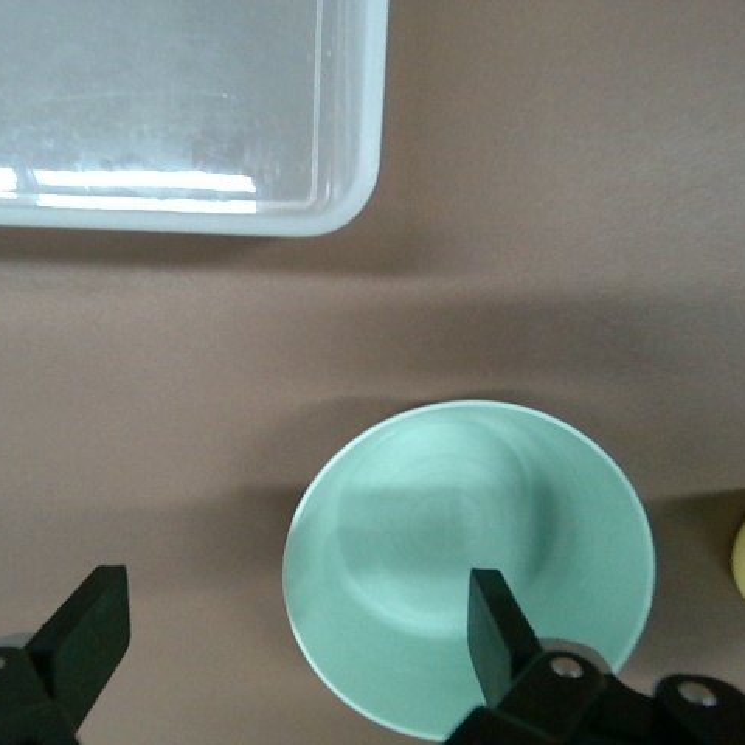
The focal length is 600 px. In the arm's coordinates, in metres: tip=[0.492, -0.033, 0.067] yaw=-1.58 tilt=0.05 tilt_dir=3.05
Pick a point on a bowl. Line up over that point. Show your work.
Bowl: at (455, 514)
Spot straight below the gripper: (306, 539)
Offset right in the picture ~ 0.057 m
Offset up in the picture ~ -0.001 m
Picture right, in the arm's axes = (cos(yaw), sin(yaw)) = (cos(-1.58), sin(-1.58)) = (-0.009, -1.000)
Picture up, in the arm's axes = (-sin(yaw), cos(yaw)) = (1.000, -0.009)
Move = offset right * picture right + offset up * picture up = 0.057 * (-0.009, -1.000) + (-0.001) * (1.000, -0.009) = (-0.002, -0.057) m
New position = tip + move = (0.492, -0.033) + (-0.002, -0.057) = (0.490, -0.090) m
Length of the move = sqrt((-0.002)**2 + (-0.057)**2) = 0.057 m
Already lined up (within 0.02 m)? 0.057 >= 0.02, so no
